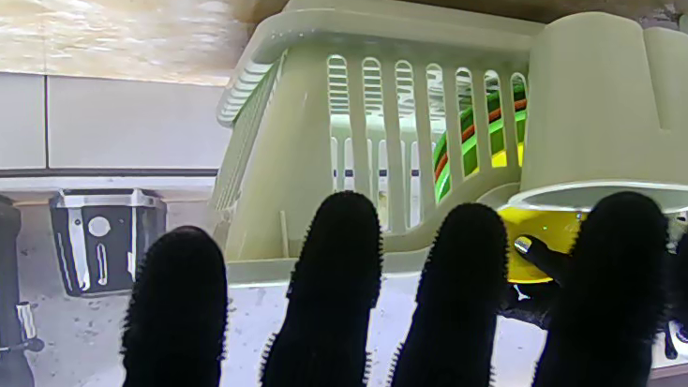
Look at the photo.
(1) Estimate the camera's range to the spot at pixel [7, 45]. Roughly is fine.
Solution: Roughly 483 mm
(2) Work out which of the spot at pixel [162, 82] and the spot at pixel [633, 111] is closer to the camera.
Solution: The spot at pixel [633, 111]
(3) Need the closer of the spot at pixel [395, 330] and the spot at pixel [259, 262] to the camera.
Solution: The spot at pixel [259, 262]
(4) From where this photo was taken, how far away is the spot at pixel [34, 265]? Roughly is fine.
Solution: Roughly 532 mm
(5) The spot at pixel [394, 226] — depth? Roughly is fine.
Solution: Roughly 292 mm
